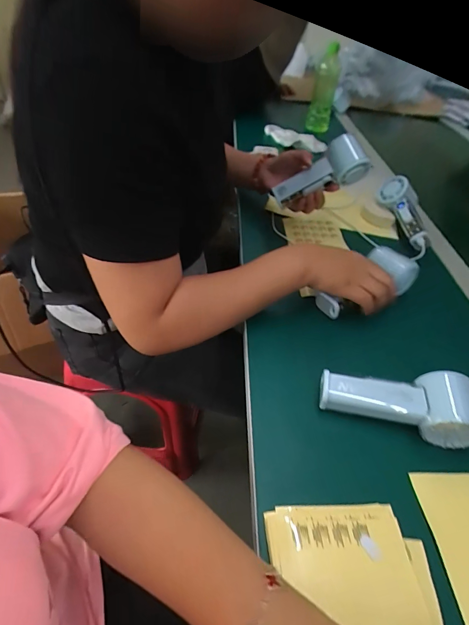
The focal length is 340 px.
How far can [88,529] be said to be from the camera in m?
0.239

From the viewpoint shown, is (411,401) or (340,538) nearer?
(340,538)

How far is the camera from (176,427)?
35.85 inches

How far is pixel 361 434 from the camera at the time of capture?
0.357 metres

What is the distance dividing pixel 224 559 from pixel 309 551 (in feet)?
0.302

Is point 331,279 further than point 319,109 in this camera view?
No

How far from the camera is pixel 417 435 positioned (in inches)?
13.78

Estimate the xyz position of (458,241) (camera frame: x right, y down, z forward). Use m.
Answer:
(1.275, -0.402, 1.942)

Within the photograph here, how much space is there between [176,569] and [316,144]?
3.261ft

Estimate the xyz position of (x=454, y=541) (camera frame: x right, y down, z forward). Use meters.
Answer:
(0.189, 0.197, 0.293)

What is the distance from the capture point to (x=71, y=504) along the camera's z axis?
0.234m

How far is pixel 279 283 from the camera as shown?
415 mm

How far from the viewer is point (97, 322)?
540 mm

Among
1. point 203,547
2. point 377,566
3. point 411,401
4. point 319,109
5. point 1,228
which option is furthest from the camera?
point 1,228

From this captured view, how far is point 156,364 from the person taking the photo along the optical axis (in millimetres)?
578

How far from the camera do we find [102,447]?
256mm

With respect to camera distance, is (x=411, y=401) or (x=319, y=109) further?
(x=319, y=109)

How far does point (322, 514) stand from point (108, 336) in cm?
41.6

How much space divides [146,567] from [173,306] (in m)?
0.237

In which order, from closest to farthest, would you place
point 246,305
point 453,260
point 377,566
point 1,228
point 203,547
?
point 203,547
point 377,566
point 246,305
point 453,260
point 1,228

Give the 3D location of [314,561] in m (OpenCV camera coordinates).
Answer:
(0.063, 0.196, 0.267)

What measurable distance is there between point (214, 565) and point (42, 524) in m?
0.116

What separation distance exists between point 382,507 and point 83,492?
25.0 cm
